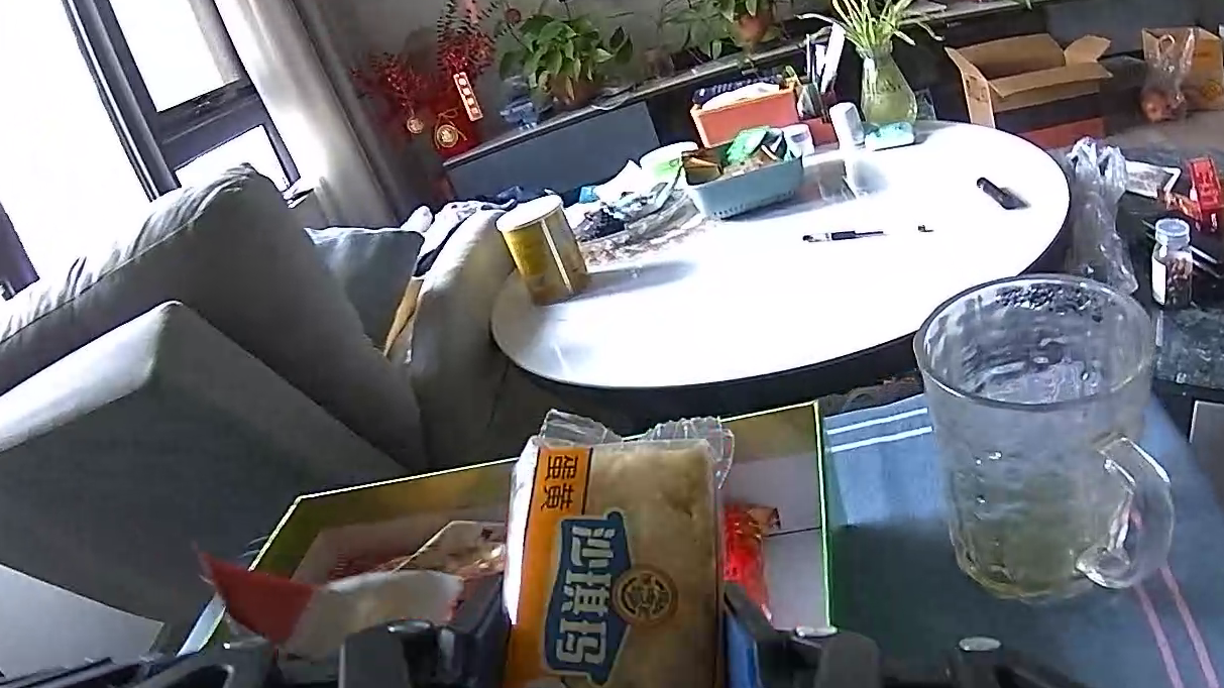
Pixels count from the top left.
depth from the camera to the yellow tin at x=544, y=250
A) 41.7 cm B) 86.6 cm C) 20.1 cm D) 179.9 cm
B
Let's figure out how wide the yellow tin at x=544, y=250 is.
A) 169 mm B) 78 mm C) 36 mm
B
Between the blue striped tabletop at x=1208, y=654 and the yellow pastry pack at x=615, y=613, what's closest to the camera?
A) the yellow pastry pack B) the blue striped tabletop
A
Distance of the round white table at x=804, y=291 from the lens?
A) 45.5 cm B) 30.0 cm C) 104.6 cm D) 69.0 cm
D
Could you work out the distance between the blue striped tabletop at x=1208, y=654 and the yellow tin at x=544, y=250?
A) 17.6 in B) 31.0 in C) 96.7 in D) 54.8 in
B
